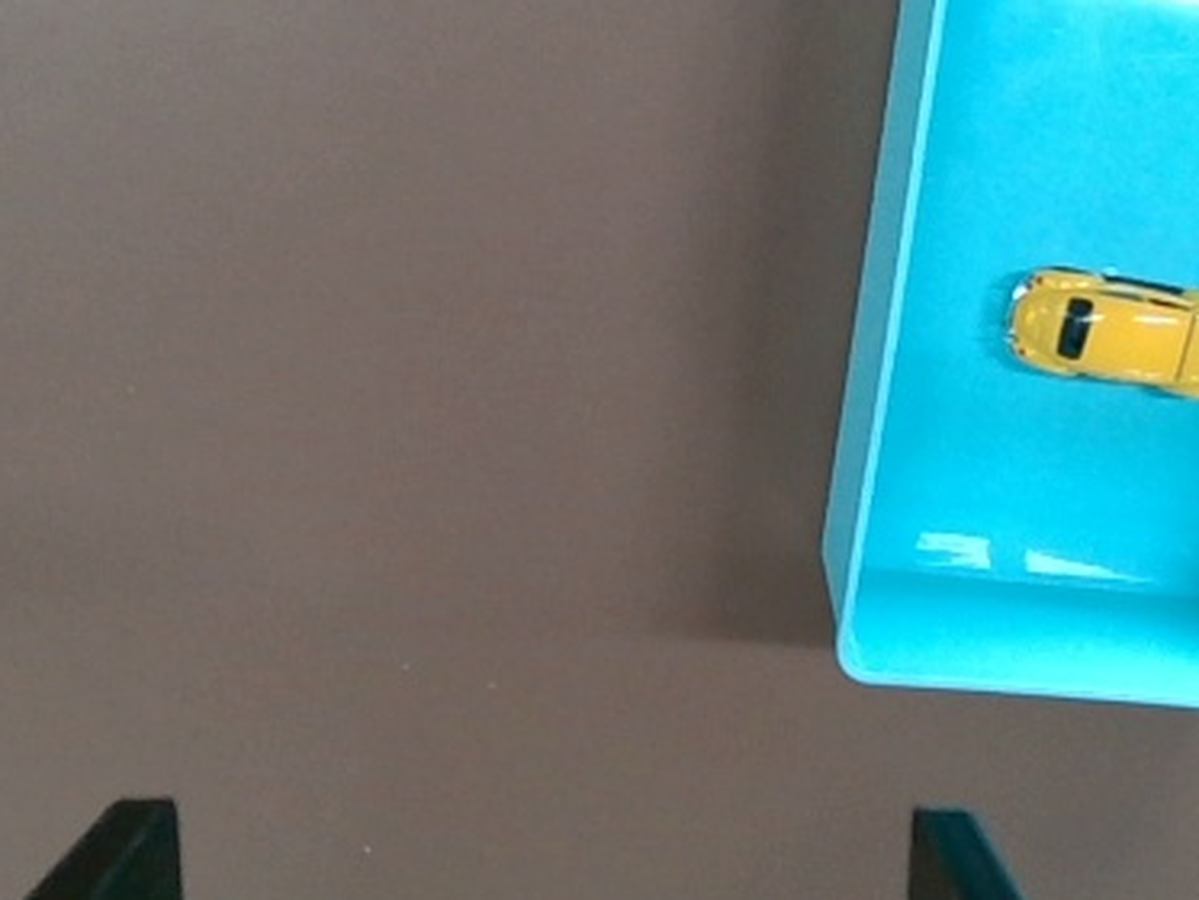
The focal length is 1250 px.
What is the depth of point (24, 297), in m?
0.556
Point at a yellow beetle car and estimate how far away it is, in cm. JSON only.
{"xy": [1075, 323], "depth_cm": 53.0}
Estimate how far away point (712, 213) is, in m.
0.554
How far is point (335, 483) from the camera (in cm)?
57.9
